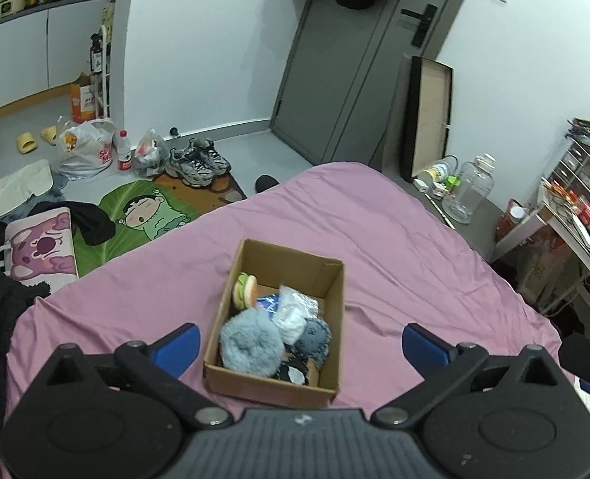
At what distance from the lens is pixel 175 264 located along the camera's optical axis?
471 millimetres

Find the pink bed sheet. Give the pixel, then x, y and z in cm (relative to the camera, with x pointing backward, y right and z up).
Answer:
(408, 266), at (-60.0, 23.3, -5.4)

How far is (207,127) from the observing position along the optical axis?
58.68 inches

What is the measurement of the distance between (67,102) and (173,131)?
1.042m

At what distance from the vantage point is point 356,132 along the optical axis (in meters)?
1.398

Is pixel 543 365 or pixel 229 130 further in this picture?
pixel 229 130

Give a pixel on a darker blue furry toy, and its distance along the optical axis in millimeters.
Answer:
(315, 336), 391 millimeters

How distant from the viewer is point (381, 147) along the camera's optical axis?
4.381 ft

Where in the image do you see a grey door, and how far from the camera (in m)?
[346,68], 1.294 m

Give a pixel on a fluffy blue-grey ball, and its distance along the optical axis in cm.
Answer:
(249, 345), 34.6 cm

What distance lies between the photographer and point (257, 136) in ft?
5.634

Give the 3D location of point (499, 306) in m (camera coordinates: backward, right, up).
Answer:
(-0.571, 0.459, -0.147)

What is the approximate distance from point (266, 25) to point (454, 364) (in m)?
1.609

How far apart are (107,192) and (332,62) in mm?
1194

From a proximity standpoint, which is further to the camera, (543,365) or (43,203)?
(43,203)

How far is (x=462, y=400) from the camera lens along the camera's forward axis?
5.8cm

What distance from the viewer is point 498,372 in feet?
0.246

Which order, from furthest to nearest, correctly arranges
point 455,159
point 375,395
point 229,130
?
point 229,130 → point 455,159 → point 375,395

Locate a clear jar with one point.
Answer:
(468, 192)

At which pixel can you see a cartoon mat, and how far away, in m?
[147,221], 1.077 m

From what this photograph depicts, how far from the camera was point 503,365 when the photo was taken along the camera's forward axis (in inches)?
2.93

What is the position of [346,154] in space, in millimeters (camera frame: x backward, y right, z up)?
(-1493, 256, 430)

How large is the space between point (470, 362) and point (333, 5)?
162.0 cm
